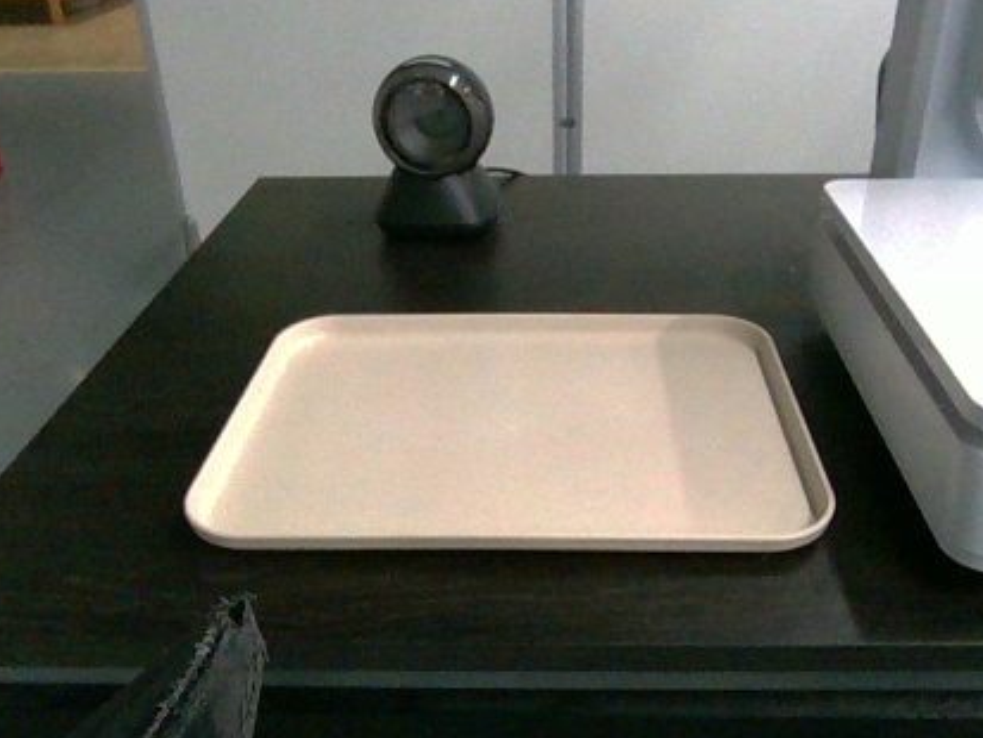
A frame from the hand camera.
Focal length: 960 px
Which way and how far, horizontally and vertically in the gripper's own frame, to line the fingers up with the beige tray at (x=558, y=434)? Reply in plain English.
Shift 5 millimetres left and 205 millimetres down.
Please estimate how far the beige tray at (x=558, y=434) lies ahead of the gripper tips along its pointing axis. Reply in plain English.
About 353 millimetres.
